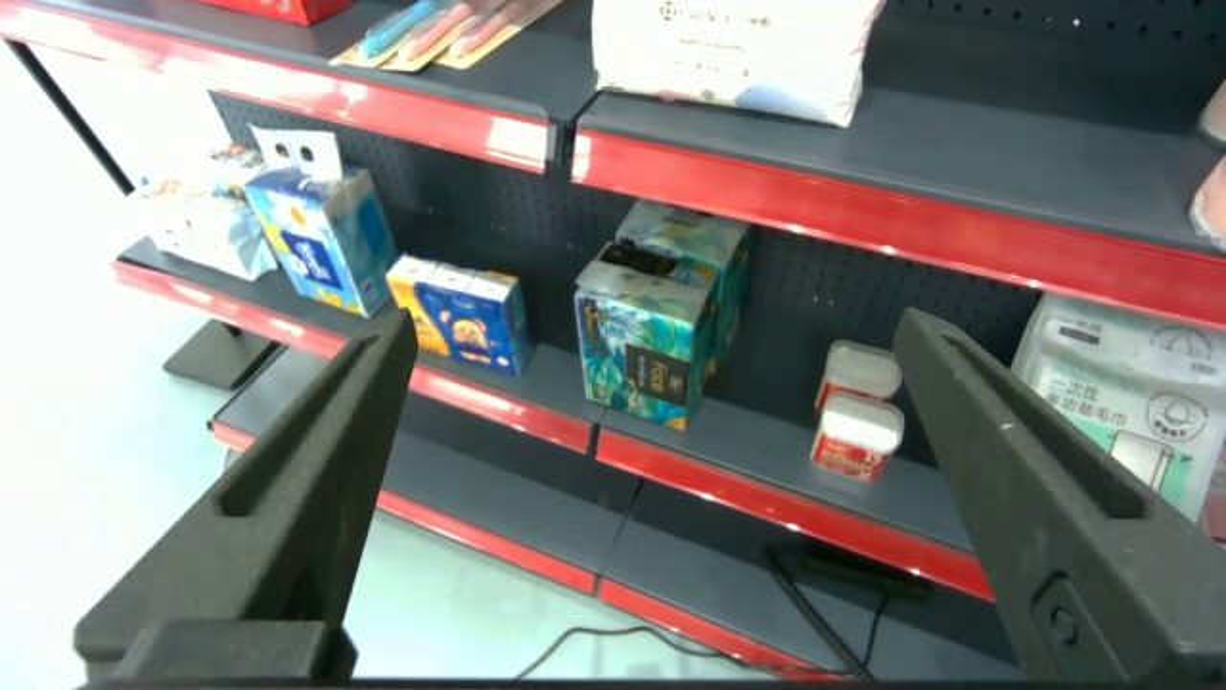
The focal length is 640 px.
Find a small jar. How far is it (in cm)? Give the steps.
Position in the image: (857, 439)
Edges: (818, 426), (895, 448)
Size in pixels = √((895 - 818)² + (448 - 426)²) = 80 px
Physical size ≈ 8.0 cm
Distance from the camera = focal length × physical size / size in pixels = 640 × 8.0 / 80 = 64.0 cm
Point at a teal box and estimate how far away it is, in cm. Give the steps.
Position in the image: (320, 217)
Edges: (304, 173), (353, 313)
Size in pixels = √((353 - 304)² + (313 - 173)²) = 148 px
Physical size ≈ 18.0 cm
Distance from the camera = focal length × physical size / size in pixels = 640 × 18.0 / 148 = 77.8 cm
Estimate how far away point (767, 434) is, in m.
0.74
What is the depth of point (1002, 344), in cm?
74.5
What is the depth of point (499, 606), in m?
1.07
